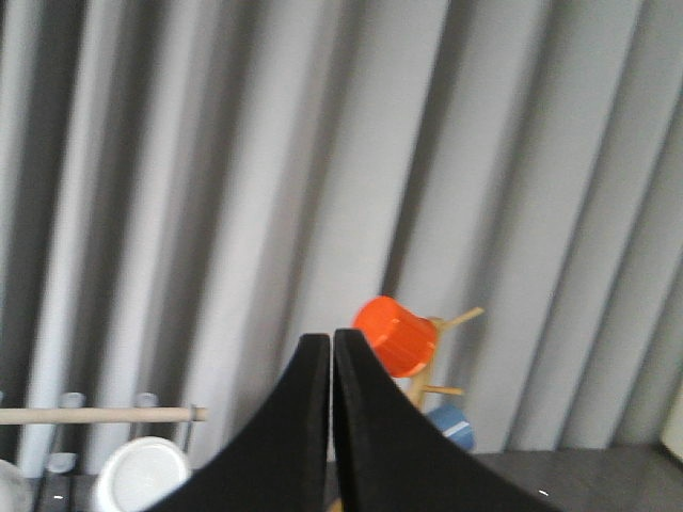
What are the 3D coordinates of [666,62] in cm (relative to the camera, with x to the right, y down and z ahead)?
(47.3, -24.8, 76.9)

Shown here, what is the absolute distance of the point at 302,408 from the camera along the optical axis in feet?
0.27

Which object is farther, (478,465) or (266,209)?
(266,209)

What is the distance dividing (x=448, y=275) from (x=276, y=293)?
0.792 ft

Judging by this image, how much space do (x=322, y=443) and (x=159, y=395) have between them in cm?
67.6

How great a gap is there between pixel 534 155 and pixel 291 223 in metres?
0.36

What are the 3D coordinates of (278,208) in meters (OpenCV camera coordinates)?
(-0.077, -0.029, 0.628)

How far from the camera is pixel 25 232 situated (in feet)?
1.84

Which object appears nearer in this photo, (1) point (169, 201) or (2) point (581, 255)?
(1) point (169, 201)

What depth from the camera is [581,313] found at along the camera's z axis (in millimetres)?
866

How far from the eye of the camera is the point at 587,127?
749mm

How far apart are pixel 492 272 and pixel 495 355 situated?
5.34 inches

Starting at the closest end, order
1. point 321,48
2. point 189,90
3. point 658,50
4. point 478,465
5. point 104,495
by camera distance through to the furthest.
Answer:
1. point 478,465
2. point 104,495
3. point 189,90
4. point 321,48
5. point 658,50

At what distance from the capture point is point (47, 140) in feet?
1.82

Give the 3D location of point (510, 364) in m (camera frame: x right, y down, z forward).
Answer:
(0.270, 0.211, 0.842)

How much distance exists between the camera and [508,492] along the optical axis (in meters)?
0.06

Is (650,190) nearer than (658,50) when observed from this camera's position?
No

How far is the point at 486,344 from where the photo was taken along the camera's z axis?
83.4 cm

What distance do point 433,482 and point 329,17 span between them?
1.956ft

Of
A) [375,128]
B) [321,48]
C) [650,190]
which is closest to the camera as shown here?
[321,48]

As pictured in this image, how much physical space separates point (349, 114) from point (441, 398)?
1.522 ft

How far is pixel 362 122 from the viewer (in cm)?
64.4

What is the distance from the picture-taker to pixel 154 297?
1.996ft
